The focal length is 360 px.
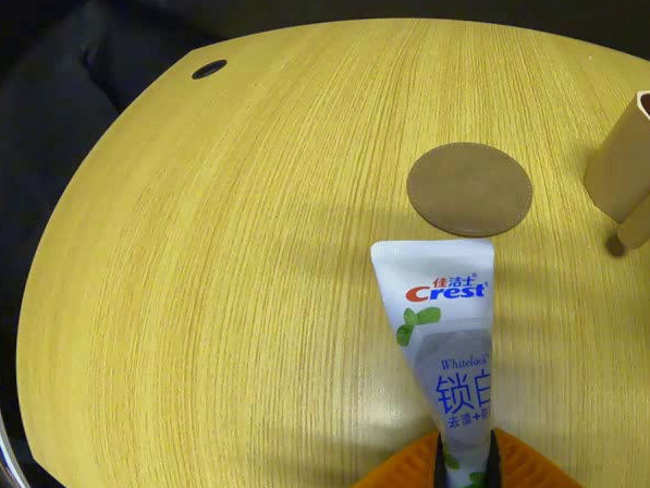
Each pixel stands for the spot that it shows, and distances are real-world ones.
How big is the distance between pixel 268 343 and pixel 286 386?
1.23 inches

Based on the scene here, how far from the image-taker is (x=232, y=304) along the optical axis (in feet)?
0.744

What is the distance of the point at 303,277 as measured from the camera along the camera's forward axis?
0.221 metres

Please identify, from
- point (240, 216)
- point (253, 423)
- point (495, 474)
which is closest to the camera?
point (495, 474)

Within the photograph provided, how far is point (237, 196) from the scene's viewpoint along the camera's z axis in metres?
0.271

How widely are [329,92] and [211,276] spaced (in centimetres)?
21.6

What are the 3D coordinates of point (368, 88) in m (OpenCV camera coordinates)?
(0.026, -0.169, 0.307)

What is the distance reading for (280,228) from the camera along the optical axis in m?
0.244

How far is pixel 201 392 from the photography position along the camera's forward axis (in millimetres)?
205

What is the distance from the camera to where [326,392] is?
184mm

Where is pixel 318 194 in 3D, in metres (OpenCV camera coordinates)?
(-0.006, -0.040, 0.251)

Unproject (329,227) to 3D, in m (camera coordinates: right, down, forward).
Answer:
(0.003, -0.013, 0.234)

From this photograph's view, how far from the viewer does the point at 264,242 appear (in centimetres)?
24.2

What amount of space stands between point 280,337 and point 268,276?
46mm

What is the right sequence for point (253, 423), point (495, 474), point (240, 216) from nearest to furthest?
point (495, 474) < point (253, 423) < point (240, 216)

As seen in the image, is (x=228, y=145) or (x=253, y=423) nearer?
(x=253, y=423)

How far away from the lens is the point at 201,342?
0.221 metres

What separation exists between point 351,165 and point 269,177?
6.5cm

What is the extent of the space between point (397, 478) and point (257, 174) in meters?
0.251

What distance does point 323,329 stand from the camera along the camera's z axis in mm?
202

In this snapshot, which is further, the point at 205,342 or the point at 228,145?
the point at 228,145

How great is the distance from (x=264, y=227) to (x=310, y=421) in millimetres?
147

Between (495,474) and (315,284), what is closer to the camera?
(495,474)
